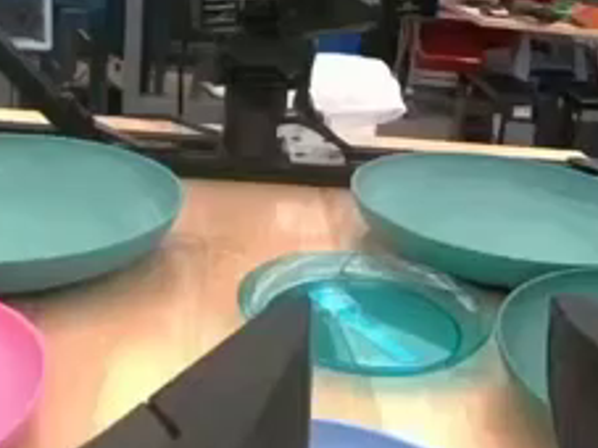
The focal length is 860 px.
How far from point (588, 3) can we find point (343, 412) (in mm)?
3294

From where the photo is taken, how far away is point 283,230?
2.176 feet

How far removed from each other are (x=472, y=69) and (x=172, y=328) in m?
2.950

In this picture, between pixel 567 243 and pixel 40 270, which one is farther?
pixel 567 243

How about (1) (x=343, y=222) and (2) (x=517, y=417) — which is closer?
(2) (x=517, y=417)

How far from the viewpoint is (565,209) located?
0.719 m

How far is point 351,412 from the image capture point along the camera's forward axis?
43.8cm

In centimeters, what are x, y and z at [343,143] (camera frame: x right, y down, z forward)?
(4.4, -7.6, 80.3)

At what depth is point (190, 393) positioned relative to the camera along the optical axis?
0.078 m

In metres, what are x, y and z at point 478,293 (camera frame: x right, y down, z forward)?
(0.121, 0.046, 0.571)

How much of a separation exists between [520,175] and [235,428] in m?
0.723

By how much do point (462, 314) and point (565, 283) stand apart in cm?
6.7

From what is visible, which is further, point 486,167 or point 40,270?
point 486,167

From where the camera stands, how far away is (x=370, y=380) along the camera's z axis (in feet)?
1.538

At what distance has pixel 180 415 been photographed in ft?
0.241

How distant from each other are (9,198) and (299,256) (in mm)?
229

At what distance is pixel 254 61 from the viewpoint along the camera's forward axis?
2.388 ft

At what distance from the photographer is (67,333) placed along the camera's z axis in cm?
49.1

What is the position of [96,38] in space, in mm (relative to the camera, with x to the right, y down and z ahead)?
(-633, -586, 2713)

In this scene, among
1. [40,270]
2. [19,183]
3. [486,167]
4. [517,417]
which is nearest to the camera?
[517,417]

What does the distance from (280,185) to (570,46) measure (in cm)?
302.4

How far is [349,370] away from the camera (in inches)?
18.54

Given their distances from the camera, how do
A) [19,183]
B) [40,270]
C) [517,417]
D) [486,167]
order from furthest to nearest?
[486,167] > [19,183] > [40,270] > [517,417]
